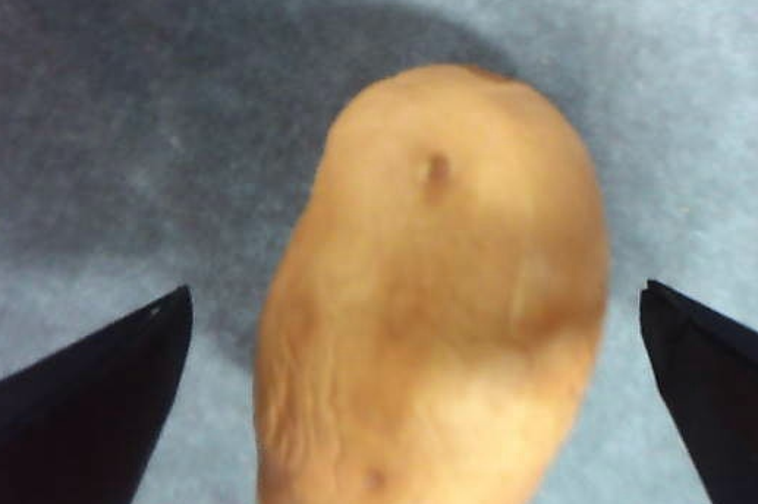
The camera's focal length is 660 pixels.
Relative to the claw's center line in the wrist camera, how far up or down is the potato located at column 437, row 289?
2.1 cm up
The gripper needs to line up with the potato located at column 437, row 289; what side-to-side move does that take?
0.3 cm to the right
